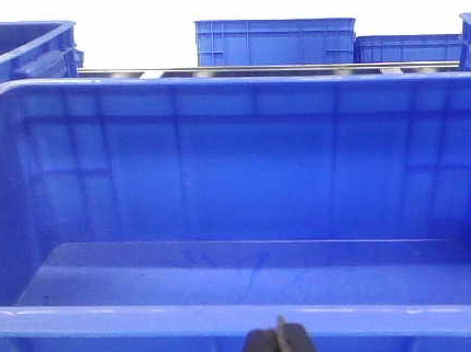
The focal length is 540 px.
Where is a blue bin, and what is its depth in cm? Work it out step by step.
Location: (298, 41)
Opposite edges: (197, 43), (354, 40)
Span in the image = sqrt((354 - 197)^2 + (43 - 40)^2) = 157 px
True span: about 42.2 cm
Depth = focal length * true span / span in the image = 540 * 42.2 / 157 = 145.1 cm
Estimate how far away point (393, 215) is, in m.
0.512
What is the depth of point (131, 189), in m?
0.501
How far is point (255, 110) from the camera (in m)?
0.464
